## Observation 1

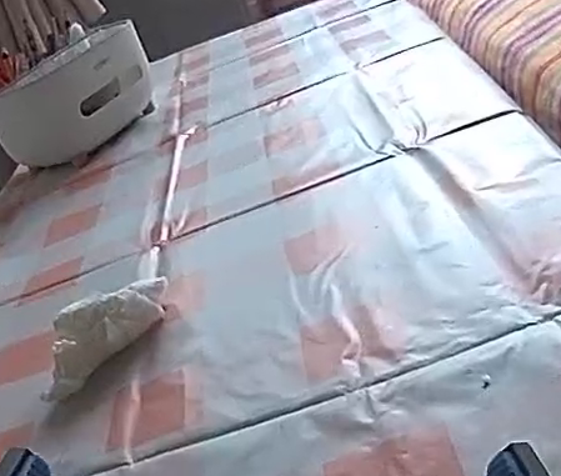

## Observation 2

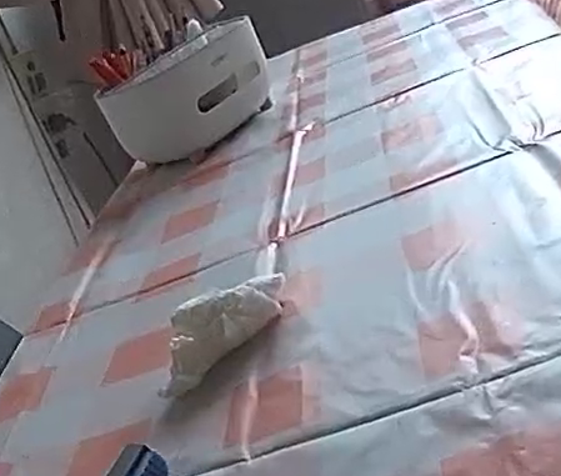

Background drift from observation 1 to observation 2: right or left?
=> Right
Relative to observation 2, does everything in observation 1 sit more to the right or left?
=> Left
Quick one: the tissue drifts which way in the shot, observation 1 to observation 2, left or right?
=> Right
